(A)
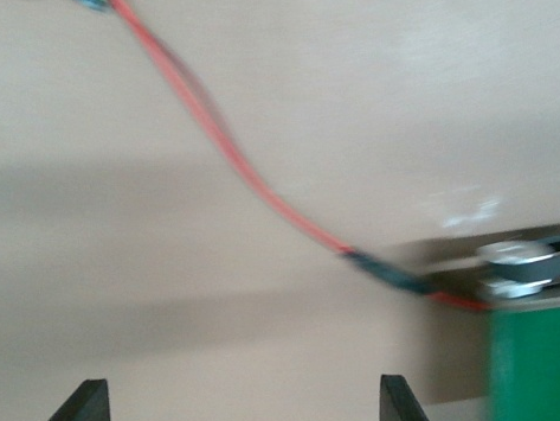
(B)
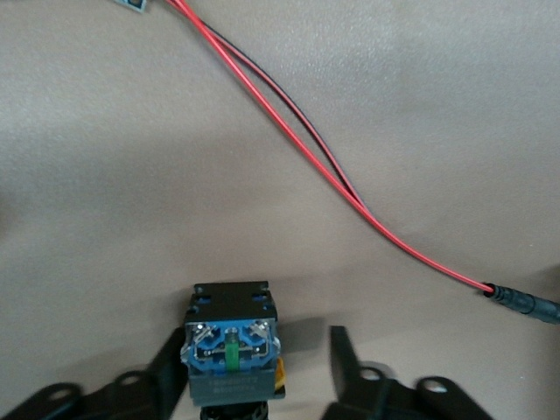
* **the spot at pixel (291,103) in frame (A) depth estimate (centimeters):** 25.8
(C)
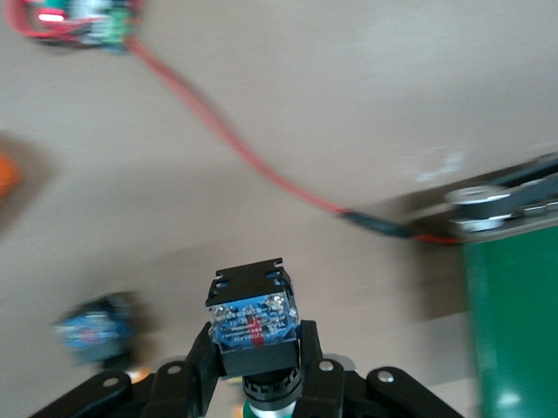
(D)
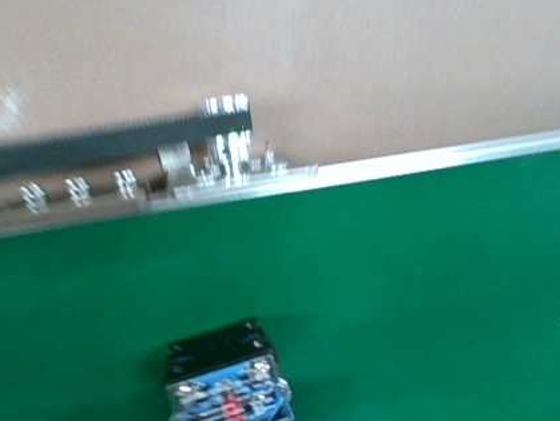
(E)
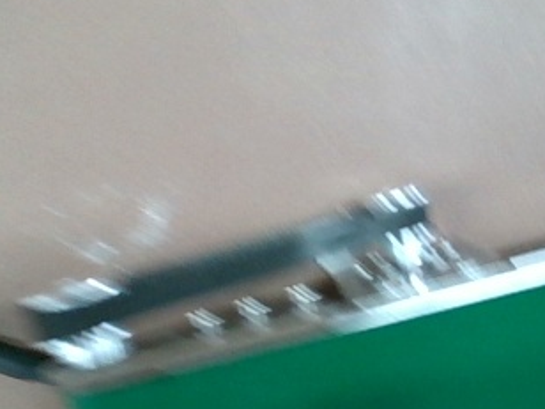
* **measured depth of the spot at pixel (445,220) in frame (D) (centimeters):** 18.1
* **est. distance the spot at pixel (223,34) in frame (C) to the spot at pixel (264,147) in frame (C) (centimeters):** 8.0
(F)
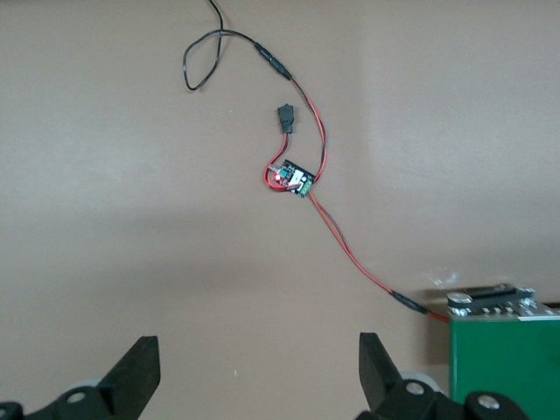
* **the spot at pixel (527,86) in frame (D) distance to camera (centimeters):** 25.5
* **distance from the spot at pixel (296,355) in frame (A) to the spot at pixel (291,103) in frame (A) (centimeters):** 15.6
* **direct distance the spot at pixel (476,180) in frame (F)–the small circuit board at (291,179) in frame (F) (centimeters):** 26.0
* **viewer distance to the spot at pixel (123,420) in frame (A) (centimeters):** 29.0
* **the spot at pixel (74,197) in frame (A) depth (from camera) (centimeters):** 25.7
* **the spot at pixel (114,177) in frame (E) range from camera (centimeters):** 25.0
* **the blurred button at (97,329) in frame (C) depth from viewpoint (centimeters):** 25.0
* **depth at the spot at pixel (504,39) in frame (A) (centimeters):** 26.3
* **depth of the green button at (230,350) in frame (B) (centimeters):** 12.7
